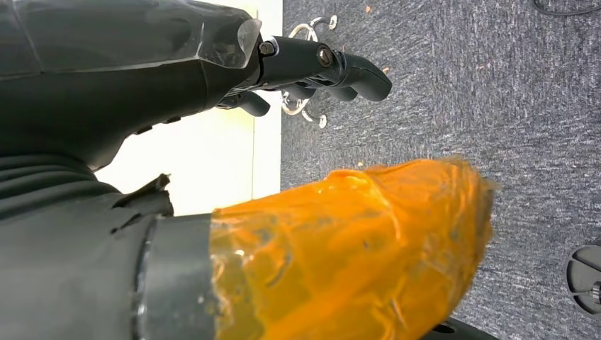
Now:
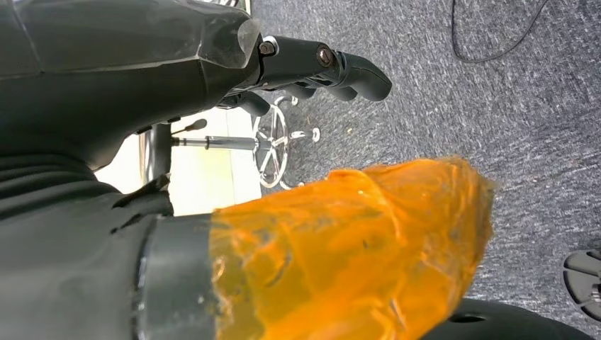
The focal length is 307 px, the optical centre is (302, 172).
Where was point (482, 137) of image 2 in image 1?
[532, 106]
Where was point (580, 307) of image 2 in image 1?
[574, 295]
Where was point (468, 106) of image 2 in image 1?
[527, 68]
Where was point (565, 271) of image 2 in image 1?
[572, 261]
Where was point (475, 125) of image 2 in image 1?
[528, 91]
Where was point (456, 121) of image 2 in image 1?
[508, 83]
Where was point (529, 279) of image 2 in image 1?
[530, 259]
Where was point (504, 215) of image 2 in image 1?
[527, 194]
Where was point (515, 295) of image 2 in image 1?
[511, 270]
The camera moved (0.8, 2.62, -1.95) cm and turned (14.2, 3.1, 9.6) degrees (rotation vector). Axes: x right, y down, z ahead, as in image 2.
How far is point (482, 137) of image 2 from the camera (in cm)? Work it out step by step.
Match in image 1: (532, 106)
Lens distortion: small
Without the rotation = (532, 106) rotated by (-14.2, -3.1, -9.6) degrees = (493, 150)
Disparity in y = 150 - 137 = 13 px
Pixels from centre = 150 - 172 = -22 px
Depth = (focal length · move down - pixels from centre · move ahead) / disparity = (307 · 2.62 - (-22) · (-1.95)) / 13 = (804.34 - 42.9) / 13 = 761.44 / 13 = 58.6 cm
